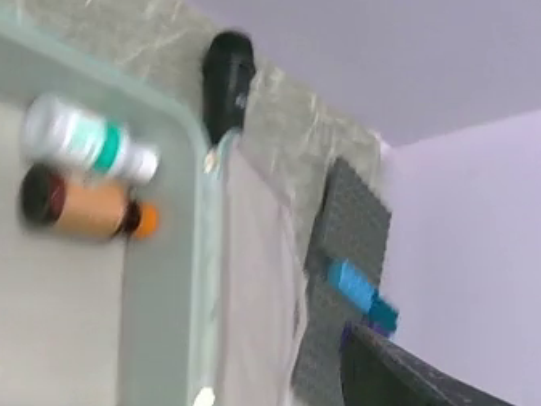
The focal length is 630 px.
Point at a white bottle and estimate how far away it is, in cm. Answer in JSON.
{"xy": [65, 135], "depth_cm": 41.8}
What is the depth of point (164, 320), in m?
0.458
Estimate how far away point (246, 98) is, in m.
0.586
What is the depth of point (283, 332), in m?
0.596
